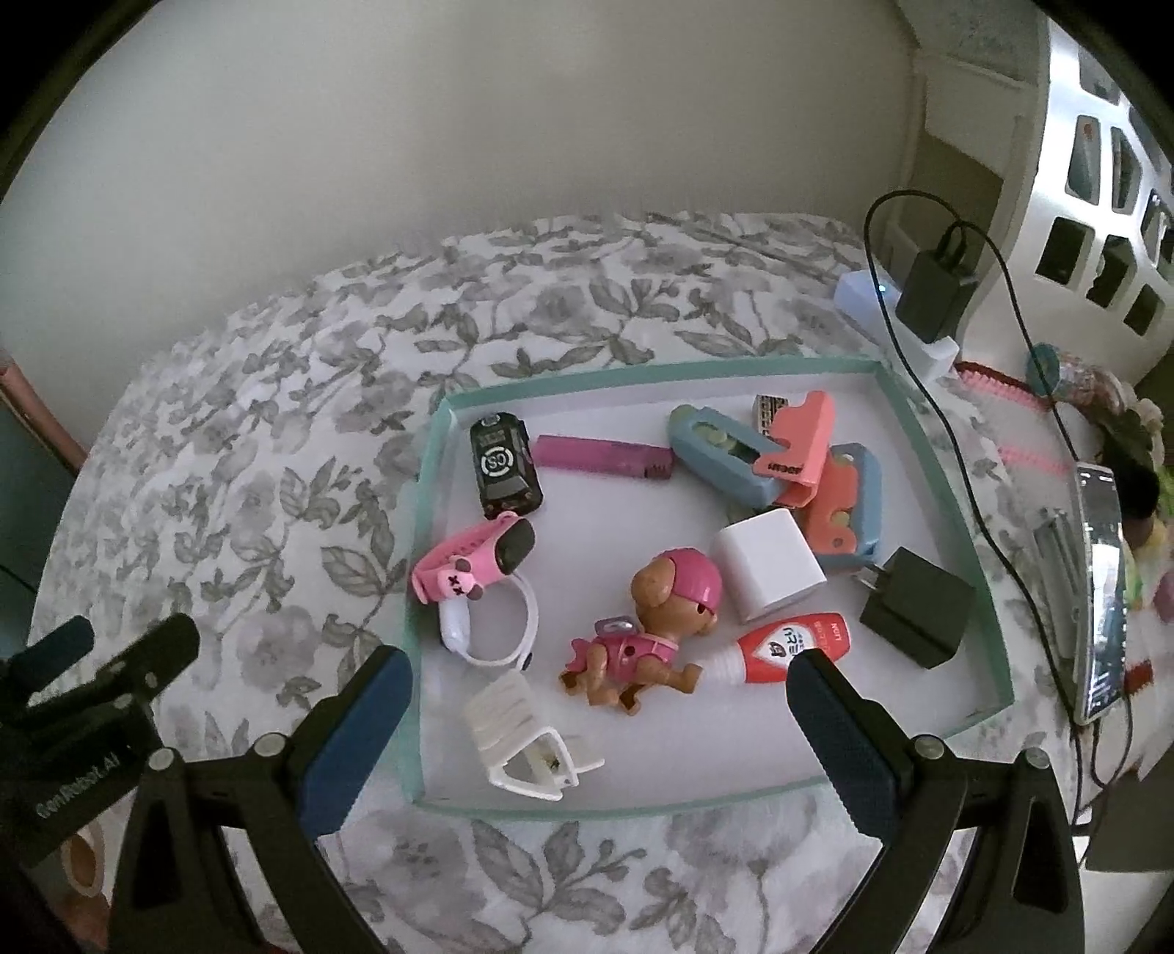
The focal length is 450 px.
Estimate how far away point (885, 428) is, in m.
0.25
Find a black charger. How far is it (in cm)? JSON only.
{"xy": [916, 610], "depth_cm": 17.0}
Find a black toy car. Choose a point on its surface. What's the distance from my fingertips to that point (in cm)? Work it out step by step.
Where the fingertips would meet: at (599, 641), depth ≈ 12.9 cm
Black toy car: at (505, 467), depth ≈ 23.1 cm
Forward = object depth - fingertip depth = 23.1 - 12.9 = 10.2 cm
Right of the fingertips ≈ -4.8 cm
Down from the fingertips ≈ -6.3 cm
Distance = √(forward² + right² + down²) = √(10.2² + (-4.8)² + (-6.3)²) = 12.9 cm
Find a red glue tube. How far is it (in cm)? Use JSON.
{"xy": [792, 642], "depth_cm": 17.9}
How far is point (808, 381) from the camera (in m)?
0.27
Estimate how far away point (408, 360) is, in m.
0.34
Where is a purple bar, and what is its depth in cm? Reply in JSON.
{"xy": [602, 455], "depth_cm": 25.3}
